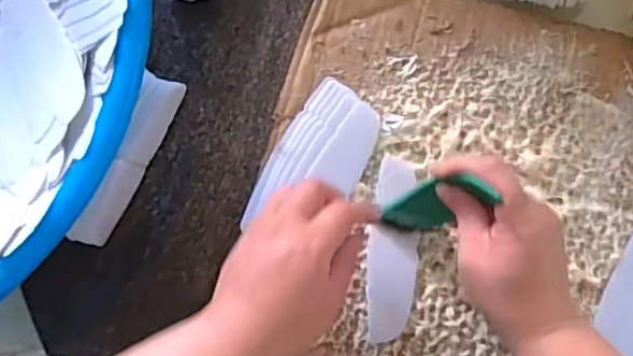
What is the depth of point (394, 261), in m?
0.459
